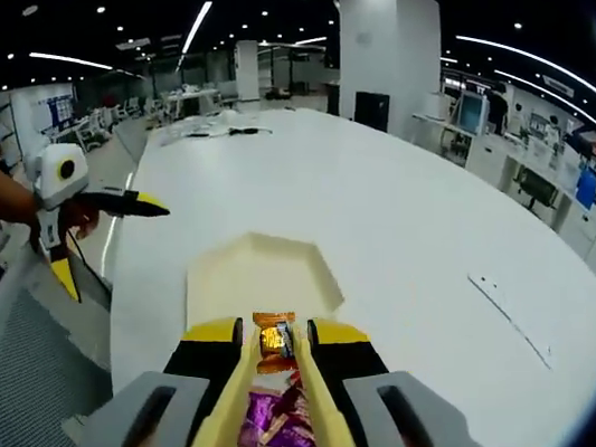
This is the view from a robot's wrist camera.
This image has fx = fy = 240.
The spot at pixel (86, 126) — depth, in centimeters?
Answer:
The depth is 341.1 centimeters.
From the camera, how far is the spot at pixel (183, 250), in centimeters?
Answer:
The camera is 38.7 centimeters from the spot at pixel (183, 250).
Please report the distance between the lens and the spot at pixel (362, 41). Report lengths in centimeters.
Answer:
I'd say 226.8 centimeters.
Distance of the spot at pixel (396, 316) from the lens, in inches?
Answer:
It's about 11.7 inches away.
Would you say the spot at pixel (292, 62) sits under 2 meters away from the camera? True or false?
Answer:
False
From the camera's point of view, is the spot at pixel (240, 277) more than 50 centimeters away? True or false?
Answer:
False
